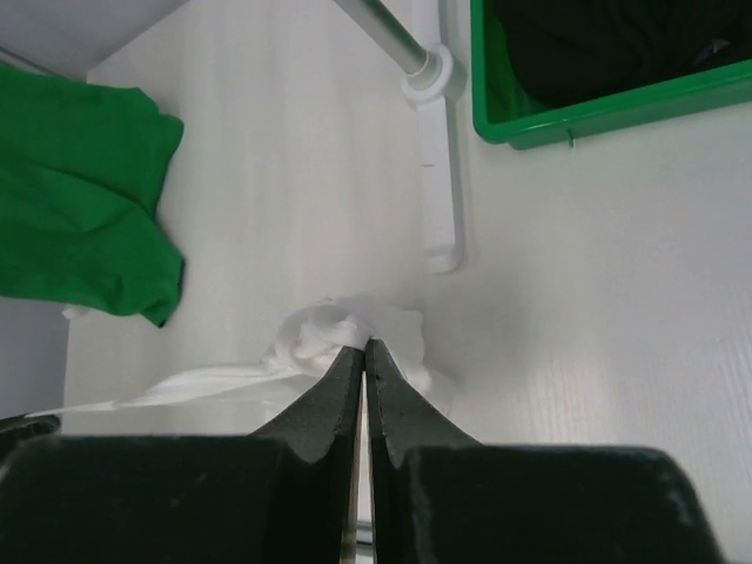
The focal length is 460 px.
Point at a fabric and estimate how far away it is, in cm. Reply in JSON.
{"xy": [87, 149], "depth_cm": 63.9}
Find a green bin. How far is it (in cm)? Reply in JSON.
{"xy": [502, 96], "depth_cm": 36.6}
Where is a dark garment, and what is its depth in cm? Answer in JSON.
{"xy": [576, 49], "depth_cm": 29.7}
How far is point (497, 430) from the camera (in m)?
0.366
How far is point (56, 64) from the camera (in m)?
0.816
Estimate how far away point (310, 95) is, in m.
0.528
